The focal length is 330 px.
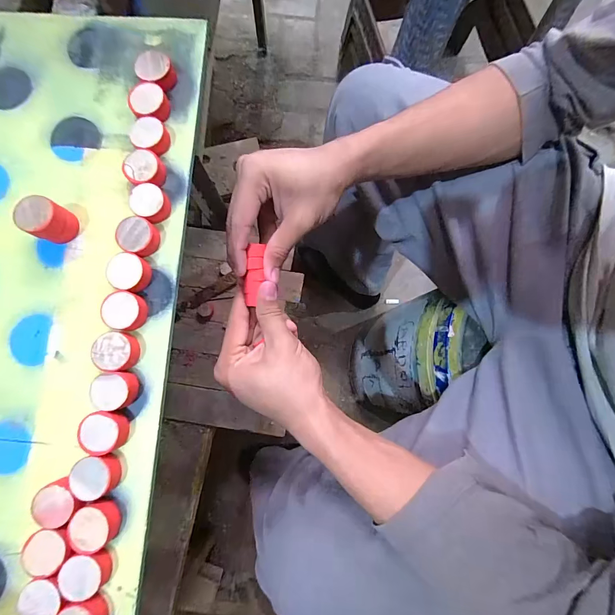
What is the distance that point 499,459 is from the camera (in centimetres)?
30.3

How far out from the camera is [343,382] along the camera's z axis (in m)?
0.803

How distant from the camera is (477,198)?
362mm

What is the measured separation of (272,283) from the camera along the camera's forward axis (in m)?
0.275

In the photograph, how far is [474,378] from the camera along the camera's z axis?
0.371 metres

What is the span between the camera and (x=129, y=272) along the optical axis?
0.630 ft

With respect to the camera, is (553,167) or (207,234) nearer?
(553,167)

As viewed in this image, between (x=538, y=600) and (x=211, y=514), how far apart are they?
2.282 ft

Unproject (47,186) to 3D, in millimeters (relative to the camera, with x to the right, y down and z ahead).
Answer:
(-165, -77, 211)

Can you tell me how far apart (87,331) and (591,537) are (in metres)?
0.388

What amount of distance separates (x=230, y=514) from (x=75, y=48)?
0.841m

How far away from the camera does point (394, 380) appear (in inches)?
21.82

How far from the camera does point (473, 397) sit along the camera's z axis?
348mm

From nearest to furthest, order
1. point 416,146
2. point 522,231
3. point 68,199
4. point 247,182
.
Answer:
point 68,199 → point 247,182 → point 416,146 → point 522,231

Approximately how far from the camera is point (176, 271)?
0.668 feet

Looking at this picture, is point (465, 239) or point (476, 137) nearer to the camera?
point (476, 137)

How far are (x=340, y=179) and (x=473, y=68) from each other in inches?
42.19

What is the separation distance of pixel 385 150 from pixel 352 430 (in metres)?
0.233

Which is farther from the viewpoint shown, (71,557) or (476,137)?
(476,137)

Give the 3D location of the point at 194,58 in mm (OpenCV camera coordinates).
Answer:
(-75, -166, 223)

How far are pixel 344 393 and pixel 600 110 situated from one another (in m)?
0.660

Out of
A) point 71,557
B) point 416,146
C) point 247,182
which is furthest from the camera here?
point 416,146

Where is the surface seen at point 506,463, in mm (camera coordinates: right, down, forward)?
(179, 141, 300)
